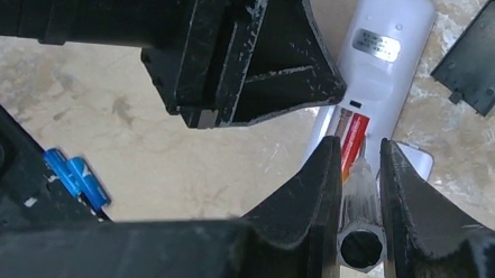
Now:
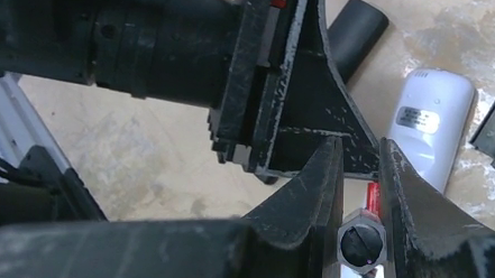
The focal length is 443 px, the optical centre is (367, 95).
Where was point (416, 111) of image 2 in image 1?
[376, 36]
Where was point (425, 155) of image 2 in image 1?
[384, 84]
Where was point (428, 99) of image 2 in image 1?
[389, 23]
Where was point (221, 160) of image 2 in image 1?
[170, 111]
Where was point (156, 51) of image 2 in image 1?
moved
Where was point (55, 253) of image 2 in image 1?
on the gripper
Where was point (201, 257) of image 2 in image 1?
on the gripper
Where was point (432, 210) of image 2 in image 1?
on the gripper
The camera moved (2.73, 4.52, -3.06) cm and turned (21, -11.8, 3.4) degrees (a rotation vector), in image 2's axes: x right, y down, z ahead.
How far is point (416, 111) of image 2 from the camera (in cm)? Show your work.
In image 1: (376, 36)
Lens distortion: small
Without the rotation = (376, 36) rotated by (-21, 11.8, -3.4) degrees = (472, 198)
Shift in y = 198 − 111 = 87 px
Pixels from centre = 198 − 95 = 103 px
Depth = (focal length × move down − pixels from centre × move ahead) ÷ shift = (443 × 4.52 − 103 × (-3.06)) ÷ 87 = (2002.36 − (-315.18)) ÷ 87 = 2317.54 ÷ 87 = 26.6 cm
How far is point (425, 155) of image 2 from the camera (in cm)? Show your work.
In image 1: (384, 84)
Lens distortion: small
Without the rotation = (384, 84) rotated by (-21, 11.8, -3.4) degrees = (487, 251)
Shift in y = 251 − 155 = 96 px
Pixels from centre = 251 − 95 = 156 px
Depth = (focal length × move down − pixels from centre × move ahead) ÷ shift = (443 × 4.52 − 156 × (-3.06)) ÷ 96 = (2002.36 − (-477.36)) ÷ 96 = 2479.72 ÷ 96 = 25.8 cm
